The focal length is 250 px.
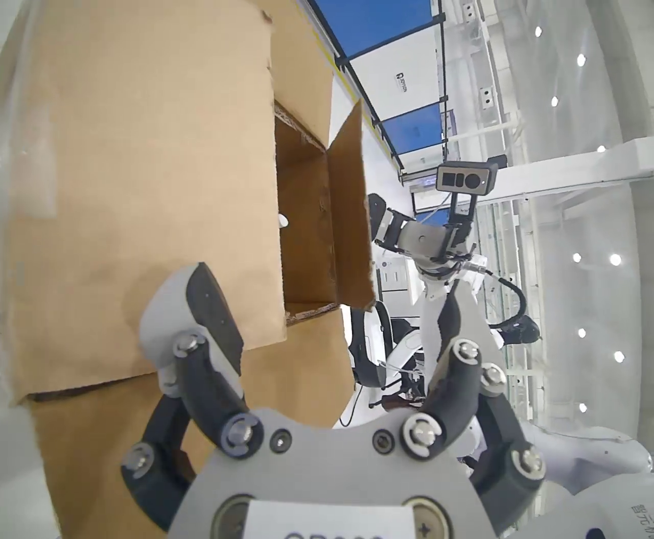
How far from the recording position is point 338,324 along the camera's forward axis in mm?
338

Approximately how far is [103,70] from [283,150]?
0.809ft

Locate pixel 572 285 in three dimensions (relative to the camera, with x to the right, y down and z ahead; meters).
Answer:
(5.209, 0.344, 4.989)

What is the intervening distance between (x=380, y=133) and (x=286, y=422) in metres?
4.717

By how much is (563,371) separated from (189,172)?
7620mm

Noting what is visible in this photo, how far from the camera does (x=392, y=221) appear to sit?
306 millimetres

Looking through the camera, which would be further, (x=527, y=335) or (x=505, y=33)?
(x=505, y=33)

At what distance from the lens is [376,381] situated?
191.9 centimetres

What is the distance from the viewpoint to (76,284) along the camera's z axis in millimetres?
103

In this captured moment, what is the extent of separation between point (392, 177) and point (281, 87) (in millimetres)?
4800

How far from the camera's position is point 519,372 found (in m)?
5.374

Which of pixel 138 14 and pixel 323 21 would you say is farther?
pixel 323 21

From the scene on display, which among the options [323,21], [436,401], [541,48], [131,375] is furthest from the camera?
[541,48]

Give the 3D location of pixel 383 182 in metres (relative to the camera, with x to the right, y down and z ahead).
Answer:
(0.894, -1.497, 4.165)

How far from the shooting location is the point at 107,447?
10.8 cm

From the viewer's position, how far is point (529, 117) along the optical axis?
464.6 centimetres

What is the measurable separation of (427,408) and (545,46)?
23.845 ft

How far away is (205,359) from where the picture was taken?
0.076m

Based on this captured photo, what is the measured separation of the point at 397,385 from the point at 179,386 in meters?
2.805

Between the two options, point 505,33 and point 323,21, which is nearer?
point 323,21

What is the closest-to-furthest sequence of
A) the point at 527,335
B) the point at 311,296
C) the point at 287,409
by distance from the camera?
the point at 287,409, the point at 311,296, the point at 527,335

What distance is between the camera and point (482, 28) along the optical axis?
13.259 ft

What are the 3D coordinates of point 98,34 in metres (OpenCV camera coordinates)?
(-0.120, -0.121, 0.109)
